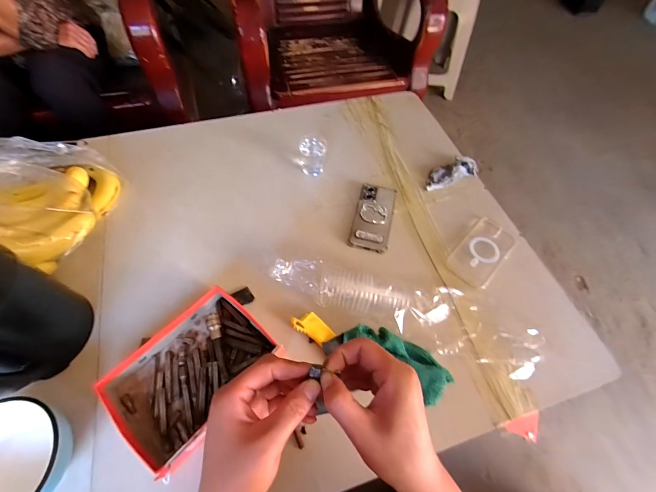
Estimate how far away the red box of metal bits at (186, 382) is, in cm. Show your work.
Edge pixels: (123, 438), (259, 322)
Real span across the line of sight ≈ 26.2 cm
Apparent span = √((259 − 123)² + (438 − 322)²) = 179 px
Focal length ≈ 310 px
Depth = focal length × real span / apparent span = 310 × 26.2 / 179 = 45.4 cm
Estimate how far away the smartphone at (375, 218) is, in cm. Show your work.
Edge pixels: (380, 186), (367, 250)
Real span across the line of sight ≈ 13.2 cm
Apparent span = √((380 − 367)² + (250 − 186)²) = 65 px
Depth = focal length × real span / apparent span = 310 × 13.2 / 65 = 63.0 cm
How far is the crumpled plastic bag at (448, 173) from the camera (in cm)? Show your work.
Edge pixels: (425, 185), (477, 165)
Real span across the line of sight ≈ 12.6 cm
Apparent span = √((477 − 425)² + (185 − 165)²) = 56 px
Depth = focal length × real span / apparent span = 310 × 12.6 / 56 = 69.8 cm
